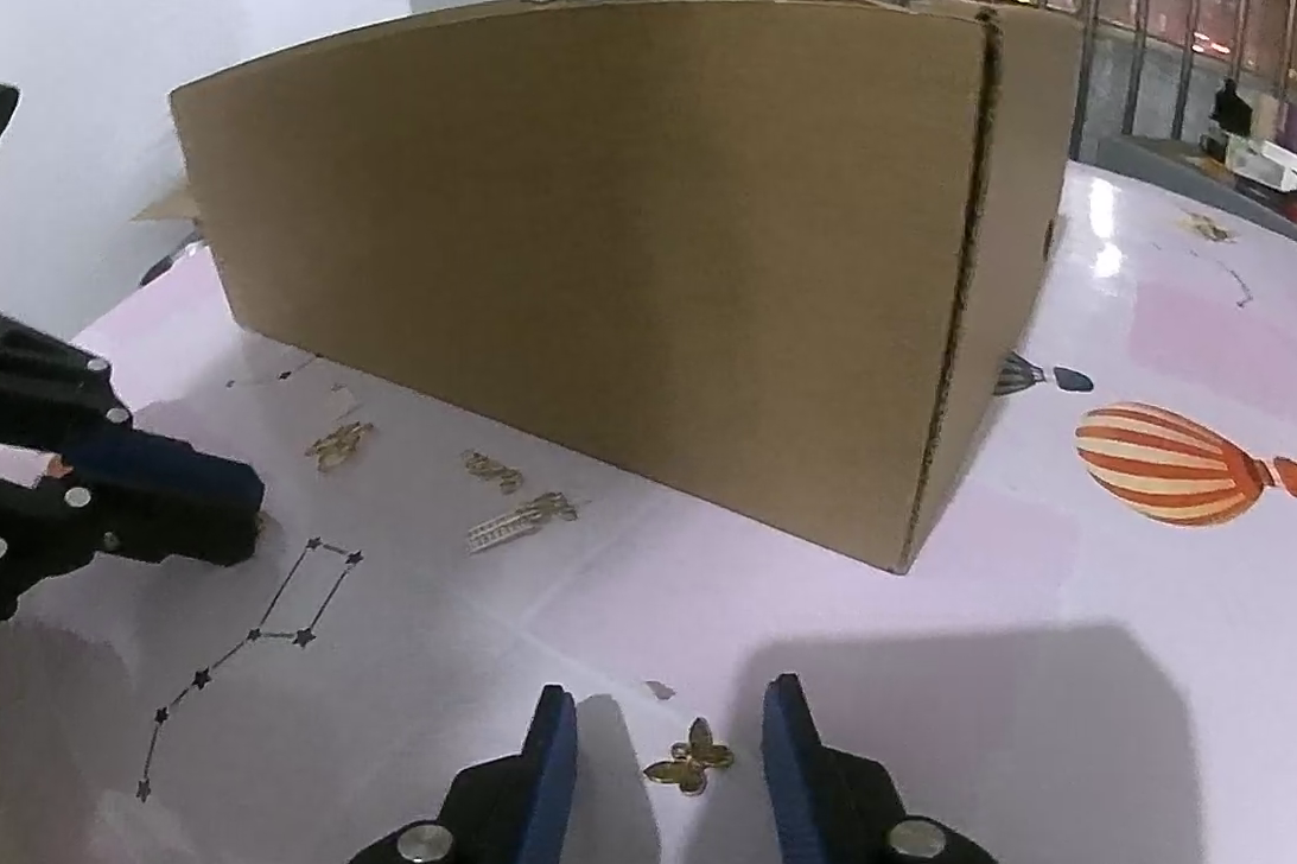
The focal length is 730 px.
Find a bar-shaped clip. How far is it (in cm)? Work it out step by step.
Pixel: (516, 522)
Opposite edges: (466, 538), (570, 502)
Size in the image = sqrt((570 - 466)**2 + (538 - 502)**2) = 110 px
Physical size ~ 2.7 cm
Distance from the camera = focal length * physical size / size in the image = 730 * 2.7 / 110 = 17.9 cm
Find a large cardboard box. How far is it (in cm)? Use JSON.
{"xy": [627, 255], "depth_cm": 13.7}
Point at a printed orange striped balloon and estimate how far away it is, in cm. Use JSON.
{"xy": [1178, 463], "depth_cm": 17.8}
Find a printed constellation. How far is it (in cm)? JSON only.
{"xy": [272, 624], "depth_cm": 15.3}
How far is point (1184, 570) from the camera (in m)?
0.149
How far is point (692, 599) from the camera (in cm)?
15.3
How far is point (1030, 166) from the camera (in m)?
0.136
